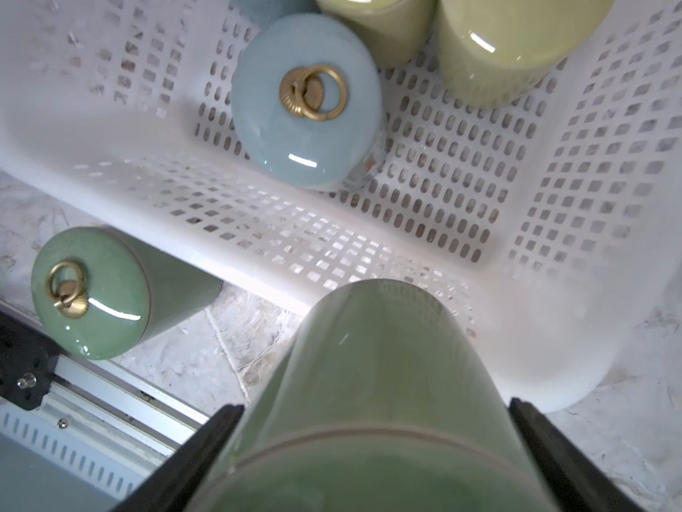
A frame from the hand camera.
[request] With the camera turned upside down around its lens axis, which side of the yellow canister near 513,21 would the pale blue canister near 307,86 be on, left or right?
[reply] right
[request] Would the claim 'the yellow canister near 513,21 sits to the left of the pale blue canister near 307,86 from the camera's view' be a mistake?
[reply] yes
